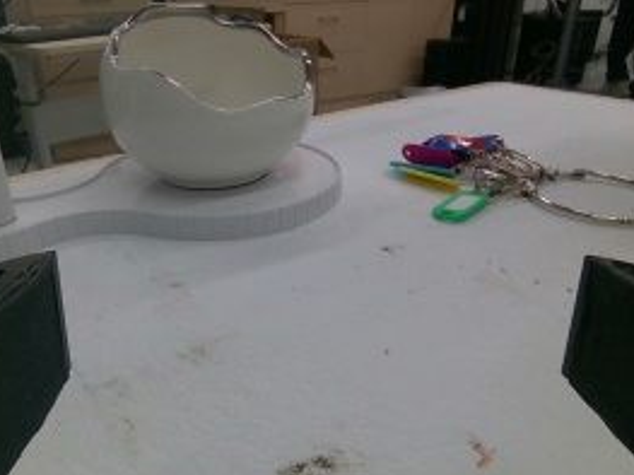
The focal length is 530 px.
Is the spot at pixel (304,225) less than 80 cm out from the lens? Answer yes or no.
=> yes
